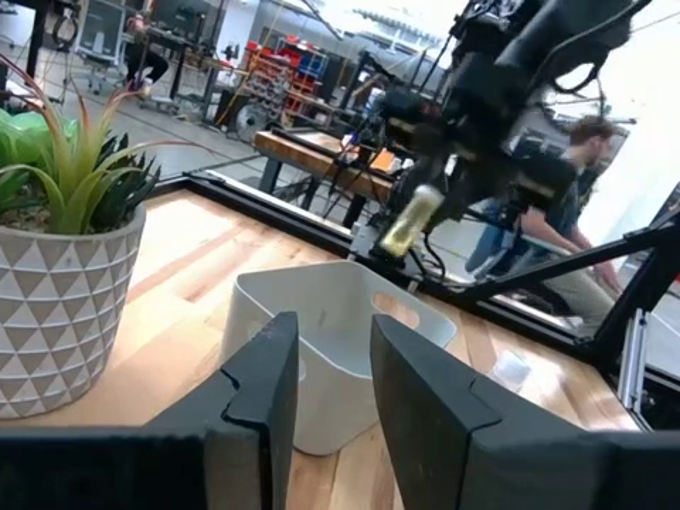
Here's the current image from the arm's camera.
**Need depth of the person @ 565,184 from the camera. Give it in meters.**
Somewhere near 0.408m.

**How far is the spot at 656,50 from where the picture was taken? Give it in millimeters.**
It's 3906mm away.

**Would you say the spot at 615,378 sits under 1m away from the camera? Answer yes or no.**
yes

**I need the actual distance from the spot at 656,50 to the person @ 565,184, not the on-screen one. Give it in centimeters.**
It comes to 449.3cm.

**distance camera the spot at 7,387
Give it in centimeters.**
Close to 24.0cm.

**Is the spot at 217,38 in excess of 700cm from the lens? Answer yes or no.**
no

